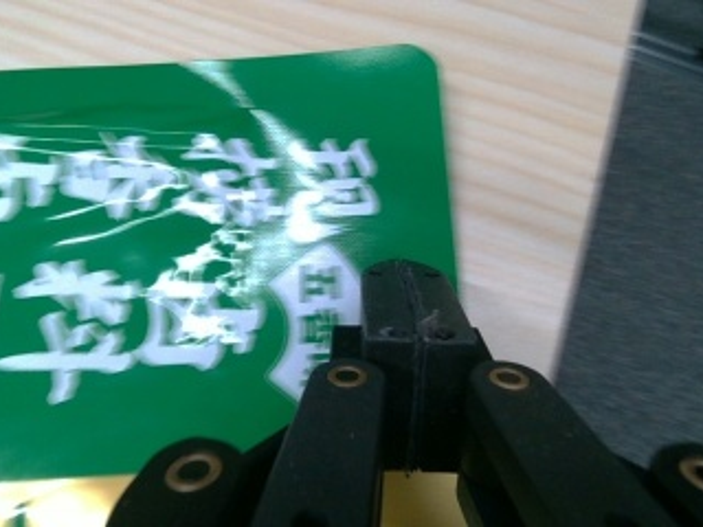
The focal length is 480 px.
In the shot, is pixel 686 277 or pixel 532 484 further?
pixel 686 277

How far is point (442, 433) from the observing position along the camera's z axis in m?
0.079

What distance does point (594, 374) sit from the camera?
2.608ft

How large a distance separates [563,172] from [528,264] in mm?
33

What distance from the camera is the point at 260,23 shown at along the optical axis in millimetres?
158

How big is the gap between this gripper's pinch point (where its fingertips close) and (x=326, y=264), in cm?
2.7

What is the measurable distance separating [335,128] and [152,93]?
0.057 m

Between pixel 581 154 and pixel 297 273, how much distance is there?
0.315ft

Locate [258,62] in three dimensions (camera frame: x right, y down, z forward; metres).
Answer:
(-0.030, -0.064, 0.152)

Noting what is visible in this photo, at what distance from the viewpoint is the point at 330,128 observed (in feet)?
0.481

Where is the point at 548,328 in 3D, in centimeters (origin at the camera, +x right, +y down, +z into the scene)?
(5.5, 1.8, 13.3)

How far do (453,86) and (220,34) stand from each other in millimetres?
78

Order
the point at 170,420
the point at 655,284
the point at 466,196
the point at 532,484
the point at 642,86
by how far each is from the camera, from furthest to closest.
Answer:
the point at 642,86 → the point at 655,284 → the point at 466,196 → the point at 170,420 → the point at 532,484

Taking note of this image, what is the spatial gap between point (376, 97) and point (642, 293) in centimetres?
86.9

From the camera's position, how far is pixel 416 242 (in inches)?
5.41

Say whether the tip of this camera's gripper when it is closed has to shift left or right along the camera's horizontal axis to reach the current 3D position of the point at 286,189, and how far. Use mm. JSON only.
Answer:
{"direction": "left", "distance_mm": 28}

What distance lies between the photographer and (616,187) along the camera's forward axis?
913 mm

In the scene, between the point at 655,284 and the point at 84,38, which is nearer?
the point at 84,38

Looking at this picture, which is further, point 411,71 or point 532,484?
point 411,71

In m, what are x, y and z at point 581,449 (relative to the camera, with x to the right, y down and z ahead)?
(0.027, 0.022, 0.057)

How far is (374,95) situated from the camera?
0.497 feet

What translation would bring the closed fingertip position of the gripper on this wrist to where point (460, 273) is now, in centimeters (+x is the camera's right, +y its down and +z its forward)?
(2.2, -0.4, 2.3)

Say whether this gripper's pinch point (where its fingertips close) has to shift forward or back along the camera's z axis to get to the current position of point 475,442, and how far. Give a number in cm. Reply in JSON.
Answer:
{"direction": "back", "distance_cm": 4.0}

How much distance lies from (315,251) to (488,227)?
51mm

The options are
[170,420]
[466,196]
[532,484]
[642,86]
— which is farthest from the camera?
[642,86]

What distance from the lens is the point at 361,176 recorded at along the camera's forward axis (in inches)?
5.60

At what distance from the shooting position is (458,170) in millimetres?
146
